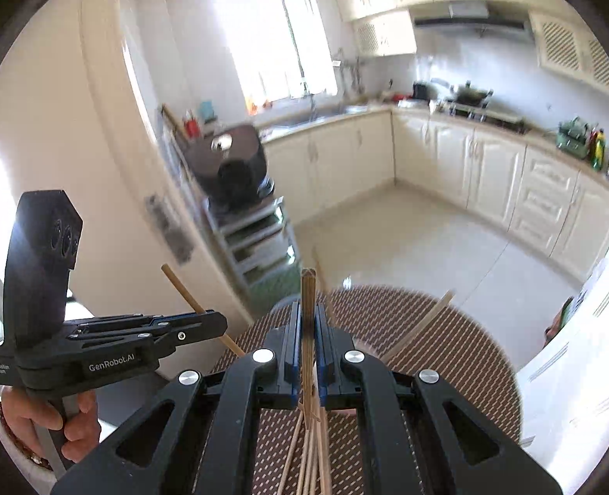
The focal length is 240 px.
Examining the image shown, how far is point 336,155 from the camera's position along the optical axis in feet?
5.467

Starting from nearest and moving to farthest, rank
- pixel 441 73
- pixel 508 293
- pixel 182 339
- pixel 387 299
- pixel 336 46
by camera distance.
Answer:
1. pixel 182 339
2. pixel 387 299
3. pixel 508 293
4. pixel 441 73
5. pixel 336 46

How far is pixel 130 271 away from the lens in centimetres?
32.7

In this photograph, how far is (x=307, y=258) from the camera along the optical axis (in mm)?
1561

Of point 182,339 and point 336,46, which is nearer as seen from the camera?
point 182,339

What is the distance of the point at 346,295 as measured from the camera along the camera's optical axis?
0.465 m

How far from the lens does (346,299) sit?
0.457 m

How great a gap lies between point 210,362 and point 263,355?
55.4 centimetres

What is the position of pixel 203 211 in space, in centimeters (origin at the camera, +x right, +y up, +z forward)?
(-50.7, 18.0, 111.5)

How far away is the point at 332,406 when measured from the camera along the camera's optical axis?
64mm

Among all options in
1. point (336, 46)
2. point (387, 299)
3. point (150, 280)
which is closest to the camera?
point (150, 280)

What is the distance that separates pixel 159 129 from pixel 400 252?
1529 millimetres

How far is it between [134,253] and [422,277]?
1327 mm

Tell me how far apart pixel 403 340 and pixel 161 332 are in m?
0.360

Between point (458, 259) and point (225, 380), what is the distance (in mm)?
1544

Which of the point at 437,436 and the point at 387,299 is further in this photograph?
the point at 387,299

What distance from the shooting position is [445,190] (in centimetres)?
163.6

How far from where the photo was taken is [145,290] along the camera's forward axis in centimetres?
36.0

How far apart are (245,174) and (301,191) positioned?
36.15 inches

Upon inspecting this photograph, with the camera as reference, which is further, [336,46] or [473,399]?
[336,46]

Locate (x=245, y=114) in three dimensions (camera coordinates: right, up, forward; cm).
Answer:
(-47.1, 105.5, 164.4)

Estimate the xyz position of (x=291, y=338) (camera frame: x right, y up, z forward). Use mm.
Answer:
(-5, -35, 88)

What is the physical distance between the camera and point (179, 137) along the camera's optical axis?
3.721 ft
